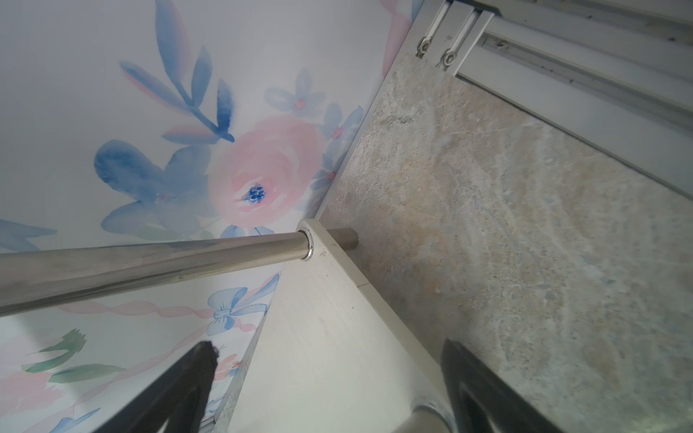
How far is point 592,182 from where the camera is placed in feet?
0.450

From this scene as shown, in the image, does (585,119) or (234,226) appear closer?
(585,119)

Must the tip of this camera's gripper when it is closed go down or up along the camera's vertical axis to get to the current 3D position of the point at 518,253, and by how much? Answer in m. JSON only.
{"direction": "up", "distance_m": 0.027}

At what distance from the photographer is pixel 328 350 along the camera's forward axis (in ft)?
0.712

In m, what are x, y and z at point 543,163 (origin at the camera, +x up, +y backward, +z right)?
(0.031, -0.153, 0.136)

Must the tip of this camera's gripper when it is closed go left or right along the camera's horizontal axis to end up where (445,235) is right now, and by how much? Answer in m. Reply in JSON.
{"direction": "right", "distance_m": 0.098}

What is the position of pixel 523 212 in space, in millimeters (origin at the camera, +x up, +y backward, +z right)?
(3, -161, 130)

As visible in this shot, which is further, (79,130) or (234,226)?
(234,226)

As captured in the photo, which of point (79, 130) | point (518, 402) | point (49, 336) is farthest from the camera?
point (49, 336)

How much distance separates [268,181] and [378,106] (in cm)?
14.2

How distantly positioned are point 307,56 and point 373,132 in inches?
3.61

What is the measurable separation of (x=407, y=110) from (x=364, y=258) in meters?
0.147

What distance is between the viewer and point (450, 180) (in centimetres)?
19.6

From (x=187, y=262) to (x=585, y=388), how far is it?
25.2 centimetres

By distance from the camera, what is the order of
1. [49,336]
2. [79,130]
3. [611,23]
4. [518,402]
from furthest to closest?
1. [49,336]
2. [79,130]
3. [611,23]
4. [518,402]

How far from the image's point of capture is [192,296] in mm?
355

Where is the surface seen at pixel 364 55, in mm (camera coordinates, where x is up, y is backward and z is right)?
(145, -231, 35)

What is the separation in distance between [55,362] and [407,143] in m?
0.495

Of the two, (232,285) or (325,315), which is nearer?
(325,315)

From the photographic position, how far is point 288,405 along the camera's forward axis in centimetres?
26.8

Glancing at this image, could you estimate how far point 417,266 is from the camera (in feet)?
0.724

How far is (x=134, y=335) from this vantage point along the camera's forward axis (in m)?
0.350

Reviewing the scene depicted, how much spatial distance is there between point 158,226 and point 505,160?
0.313 m

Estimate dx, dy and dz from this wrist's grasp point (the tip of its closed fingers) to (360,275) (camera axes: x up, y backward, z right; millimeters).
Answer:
(5, -106, 28)

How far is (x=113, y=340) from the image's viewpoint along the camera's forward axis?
0.335m

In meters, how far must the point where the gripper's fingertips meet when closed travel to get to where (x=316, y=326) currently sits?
0.145

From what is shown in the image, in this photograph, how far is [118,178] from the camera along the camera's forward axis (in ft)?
0.666
